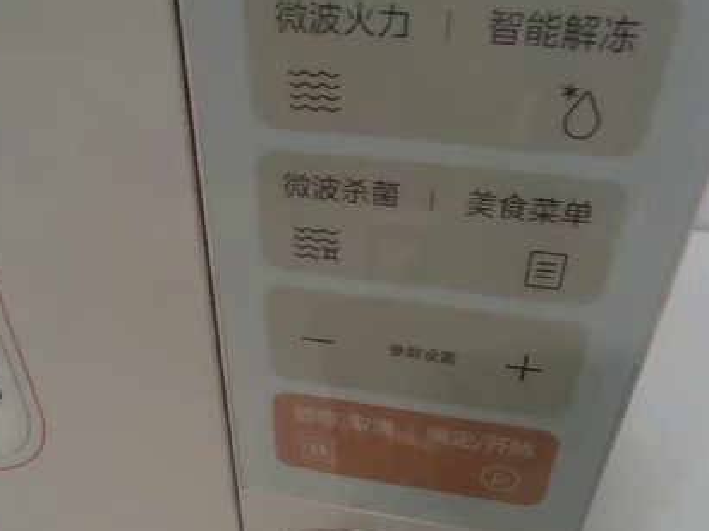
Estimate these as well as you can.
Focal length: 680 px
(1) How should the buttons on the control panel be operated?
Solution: Press them gently with a fingertip.
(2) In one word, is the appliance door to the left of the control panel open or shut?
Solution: Shut
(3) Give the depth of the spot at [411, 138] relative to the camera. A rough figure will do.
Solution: About 10 cm.
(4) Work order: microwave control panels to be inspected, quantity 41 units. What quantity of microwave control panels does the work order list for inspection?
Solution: 41 units
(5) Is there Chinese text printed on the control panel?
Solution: Yes, there is.
